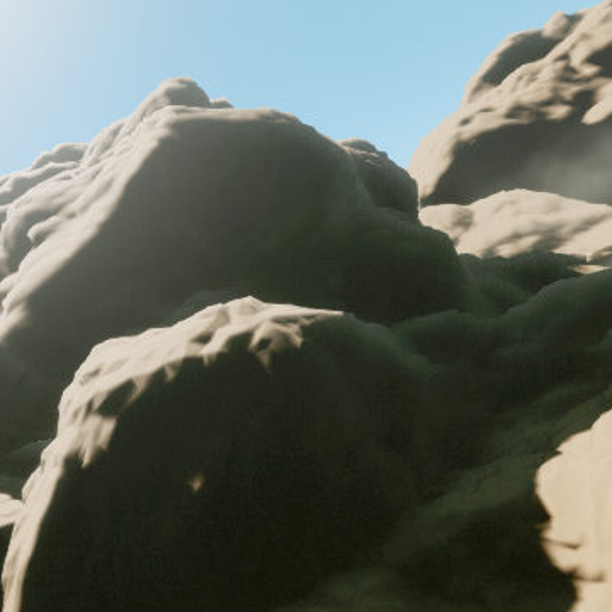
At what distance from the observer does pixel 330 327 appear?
1658 centimetres

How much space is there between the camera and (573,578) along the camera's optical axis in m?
10.2

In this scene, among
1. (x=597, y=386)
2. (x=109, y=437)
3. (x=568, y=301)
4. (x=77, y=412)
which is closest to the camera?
(x=109, y=437)

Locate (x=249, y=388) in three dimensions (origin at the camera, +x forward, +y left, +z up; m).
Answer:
(13.68, 1.46, -2.03)

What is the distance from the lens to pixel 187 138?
30.2 meters

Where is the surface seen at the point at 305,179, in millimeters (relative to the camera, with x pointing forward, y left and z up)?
(29926, 110, 7101)

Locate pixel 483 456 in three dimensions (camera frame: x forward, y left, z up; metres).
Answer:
(16.69, -5.20, -4.40)

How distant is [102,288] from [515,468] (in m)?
17.5

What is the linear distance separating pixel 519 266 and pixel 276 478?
32.4 metres

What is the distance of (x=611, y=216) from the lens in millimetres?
72161

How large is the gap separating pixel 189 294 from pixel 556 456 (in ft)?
57.2

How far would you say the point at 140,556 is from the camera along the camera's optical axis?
11966 millimetres

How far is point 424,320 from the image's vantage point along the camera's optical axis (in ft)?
73.8

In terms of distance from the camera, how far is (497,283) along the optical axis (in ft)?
109

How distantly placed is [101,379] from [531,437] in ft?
39.8

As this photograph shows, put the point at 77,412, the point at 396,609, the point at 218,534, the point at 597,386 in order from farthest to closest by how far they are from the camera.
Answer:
the point at 597,386
the point at 77,412
the point at 218,534
the point at 396,609

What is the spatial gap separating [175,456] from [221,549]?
2487 mm

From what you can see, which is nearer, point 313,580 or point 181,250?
point 313,580

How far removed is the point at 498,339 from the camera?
24.1 m

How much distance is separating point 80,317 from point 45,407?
3742 mm

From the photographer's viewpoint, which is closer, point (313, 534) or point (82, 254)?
point (313, 534)

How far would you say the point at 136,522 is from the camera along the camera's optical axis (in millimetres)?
12424

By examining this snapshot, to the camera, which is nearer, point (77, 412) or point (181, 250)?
point (77, 412)
